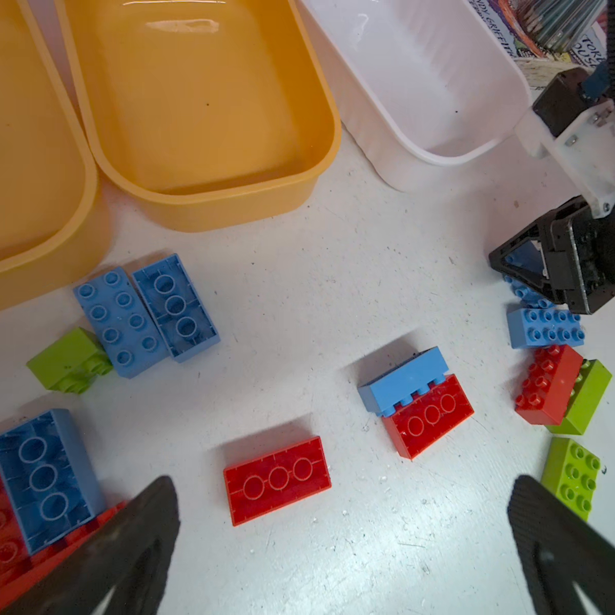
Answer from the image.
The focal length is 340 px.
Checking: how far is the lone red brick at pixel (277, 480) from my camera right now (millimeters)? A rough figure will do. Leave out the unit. 224
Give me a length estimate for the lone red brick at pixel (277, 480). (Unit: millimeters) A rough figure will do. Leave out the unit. 65
